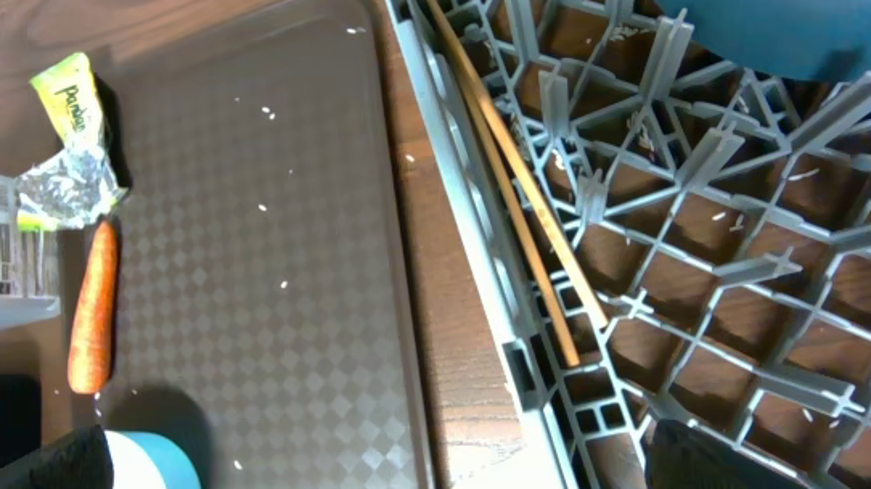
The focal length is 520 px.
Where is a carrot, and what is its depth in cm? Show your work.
Pixel: (92, 320)
Edge pixels: (87, 393), (98, 225)
Apparent size = sqrt((98 - 87)^2 + (393 - 225)^2) = 168 px
Real size: about 13.4 cm
Distance = focal length * real size / apparent size = 520 * 13.4 / 168 = 41.5 cm
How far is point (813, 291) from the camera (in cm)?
25.2
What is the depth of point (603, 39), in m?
0.294
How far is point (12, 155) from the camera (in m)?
0.490
